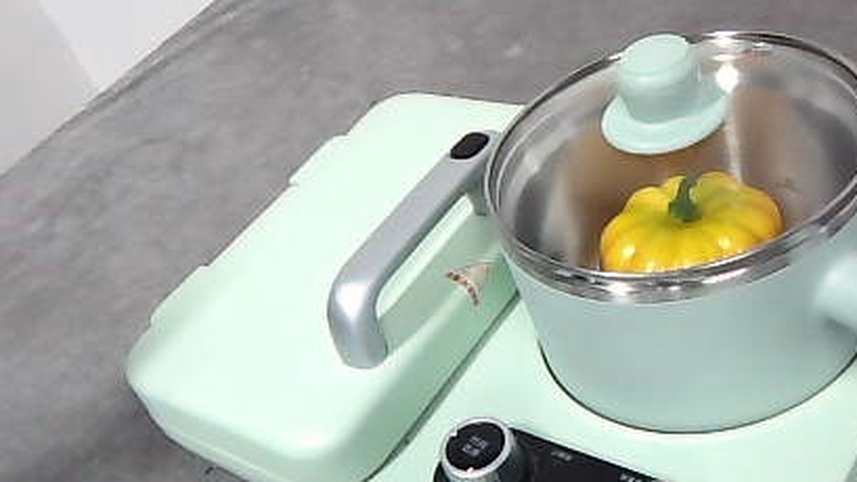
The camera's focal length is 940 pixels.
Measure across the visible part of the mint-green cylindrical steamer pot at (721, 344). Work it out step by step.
Physical size ~ 15.7 cm
Opposite edges: (772, 34), (786, 407)
Size in pixels = sqrt((786 - 772)**2 + (407 - 34)**2) = 373 px
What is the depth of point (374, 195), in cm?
51.8
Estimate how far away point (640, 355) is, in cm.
36.5
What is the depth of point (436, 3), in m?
0.862
